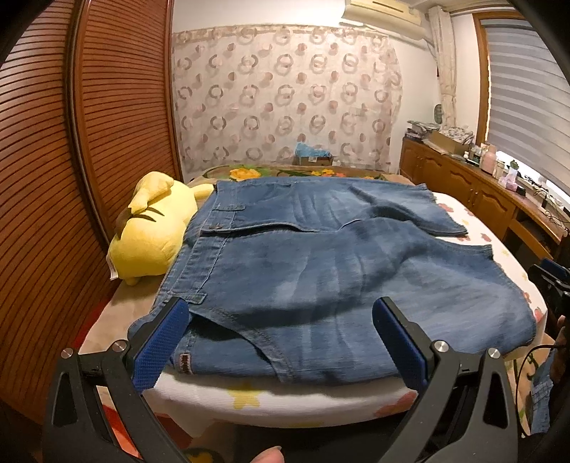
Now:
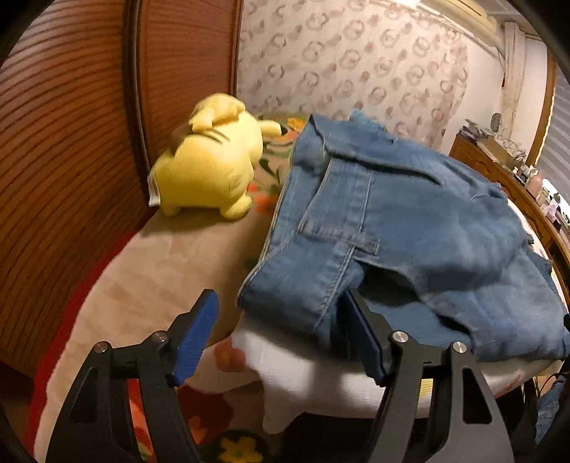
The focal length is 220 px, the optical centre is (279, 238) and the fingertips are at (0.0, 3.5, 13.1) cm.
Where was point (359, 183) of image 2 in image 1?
[213, 253]
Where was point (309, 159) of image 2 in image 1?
[190, 238]
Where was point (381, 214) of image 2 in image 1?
[222, 277]
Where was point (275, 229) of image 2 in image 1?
[157, 298]
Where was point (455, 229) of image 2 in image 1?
[289, 272]
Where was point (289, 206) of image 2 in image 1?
[169, 280]
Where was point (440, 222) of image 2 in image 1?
[277, 269]
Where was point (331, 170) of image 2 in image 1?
[195, 248]
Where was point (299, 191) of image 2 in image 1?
[179, 267]
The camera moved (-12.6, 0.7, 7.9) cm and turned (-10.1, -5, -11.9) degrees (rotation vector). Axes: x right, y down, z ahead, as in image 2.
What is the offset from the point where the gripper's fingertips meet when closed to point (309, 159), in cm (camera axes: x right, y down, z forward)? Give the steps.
Match in image 1: (190, 238)
Lens distortion: too large to triangulate
Depth by eye ≈ 22.4 cm
Right of the camera ≈ 3.2 cm
Down from the camera ≈ -8.5 cm
From the fingertips = (right, down, depth) - fingertips = (3.2, -8.5, 22.4) - (0.0, 3.5, 13.1) = (3.2, -12.0, 9.3) cm
Would closing now pinch that exact spot? no
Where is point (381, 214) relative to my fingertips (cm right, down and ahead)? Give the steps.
Match in image 1: (222, 277)
Lens distortion: too large to triangulate
Depth by eye ≈ 15.6 cm
Right of the camera ≈ 7.8 cm
Down from the camera ≈ -1.8 cm
From the fingertips = (right, down, depth) - fingertips = (7.8, -1.8, 15.6) - (0.0, 3.5, 13.1) = (7.8, -5.3, 2.5) cm
Would closing now pinch that exact spot? no
